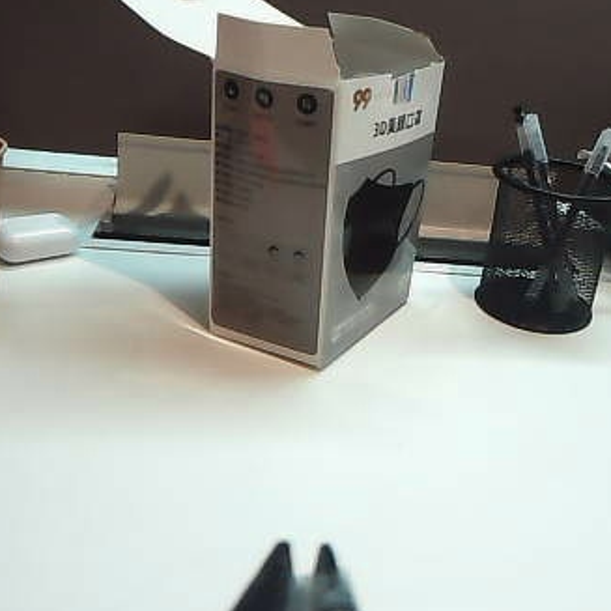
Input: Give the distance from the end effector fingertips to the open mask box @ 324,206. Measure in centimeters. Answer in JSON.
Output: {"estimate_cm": 36.4}
